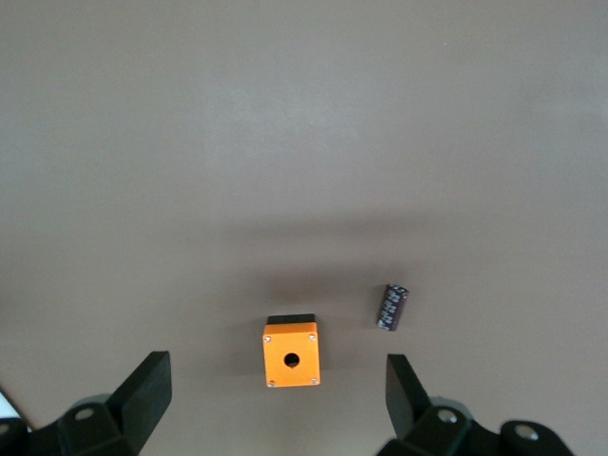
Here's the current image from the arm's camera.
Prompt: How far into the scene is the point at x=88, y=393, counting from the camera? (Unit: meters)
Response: approximately 0.569 meters

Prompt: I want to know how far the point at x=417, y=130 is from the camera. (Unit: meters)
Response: approximately 0.505 meters

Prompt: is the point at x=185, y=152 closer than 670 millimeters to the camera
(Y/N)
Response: Y

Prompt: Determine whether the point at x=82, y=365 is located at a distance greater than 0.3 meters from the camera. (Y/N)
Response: Y

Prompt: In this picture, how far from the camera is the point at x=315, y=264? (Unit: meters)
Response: approximately 0.536 meters

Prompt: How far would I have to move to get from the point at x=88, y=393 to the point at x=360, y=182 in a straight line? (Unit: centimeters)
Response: approximately 52.9 centimeters

